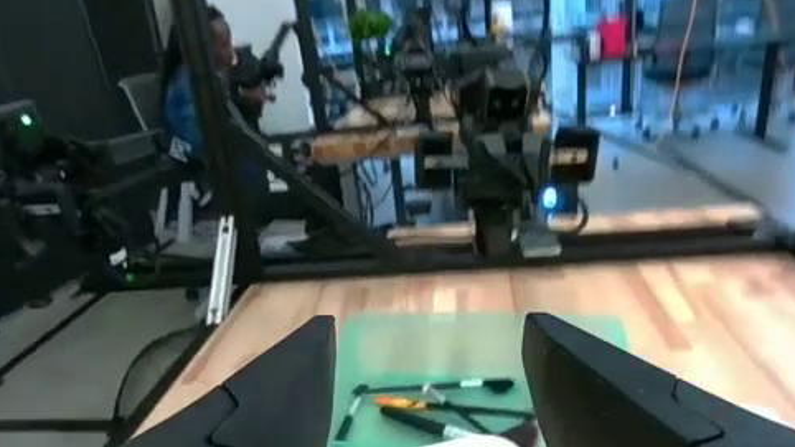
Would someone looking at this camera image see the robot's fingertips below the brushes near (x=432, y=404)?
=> No.
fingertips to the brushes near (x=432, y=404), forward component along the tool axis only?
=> 12.4 inches.
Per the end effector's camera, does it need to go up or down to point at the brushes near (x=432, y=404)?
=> Down.
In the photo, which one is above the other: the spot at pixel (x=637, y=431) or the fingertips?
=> The fingertips.
